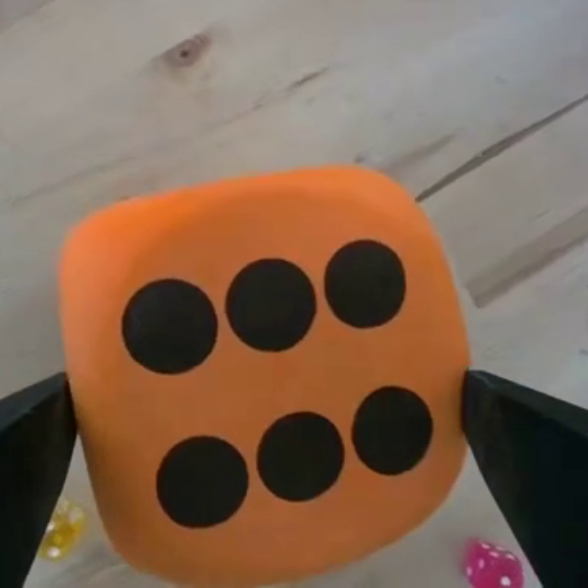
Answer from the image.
**Compute the x-y correction (end-effector frame, no approach) needed to point the gripper at the orange-red die.**
0.3 cm left / 1.5 cm up.

